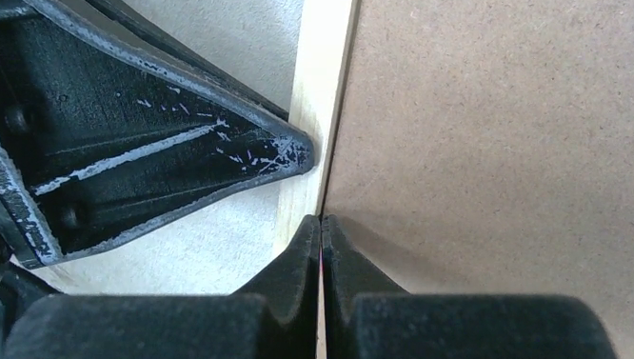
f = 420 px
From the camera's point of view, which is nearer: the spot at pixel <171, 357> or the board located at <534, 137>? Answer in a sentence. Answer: Of the spot at pixel <171, 357> and the board located at <534, 137>, the one in front from the camera's view is the spot at pixel <171, 357>.
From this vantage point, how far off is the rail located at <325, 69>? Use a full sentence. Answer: The camera's distance to the rail located at <325, 69> comes out to 13.7 cm.
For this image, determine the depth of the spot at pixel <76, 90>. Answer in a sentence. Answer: As far as I can tell, the spot at pixel <76, 90> is 10.6 cm from the camera.
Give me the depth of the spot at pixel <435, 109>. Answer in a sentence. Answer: Along the camera's viewing axis, the spot at pixel <435, 109> is 13.7 cm out.
